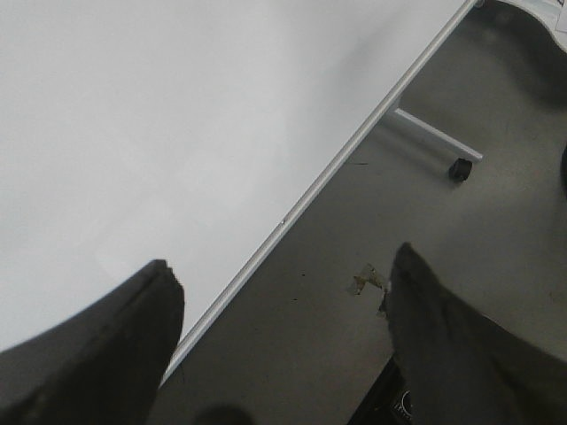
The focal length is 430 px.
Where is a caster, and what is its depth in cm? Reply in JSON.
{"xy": [459, 172], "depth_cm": 125.5}
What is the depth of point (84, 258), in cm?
36.0
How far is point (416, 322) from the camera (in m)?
0.100
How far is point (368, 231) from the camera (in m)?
1.221
